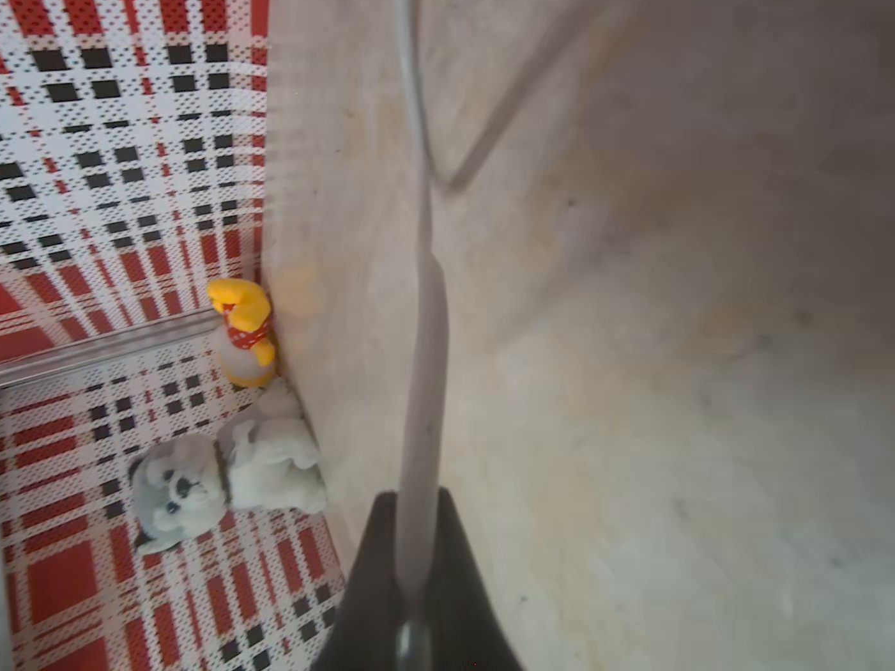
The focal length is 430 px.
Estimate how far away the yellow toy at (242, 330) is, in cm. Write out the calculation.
Physical span ≈ 16.8 cm
Edges: (236, 279), (249, 387)
Apparent span = sqrt((249 - 236)^2 + (387 - 279)^2) = 109 px
Distance from the camera = focal length * physical span / apparent span = 430 * 16.8 / 109 = 66.3 cm
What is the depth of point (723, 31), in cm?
9.3
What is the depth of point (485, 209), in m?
0.173
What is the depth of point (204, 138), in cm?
50.6
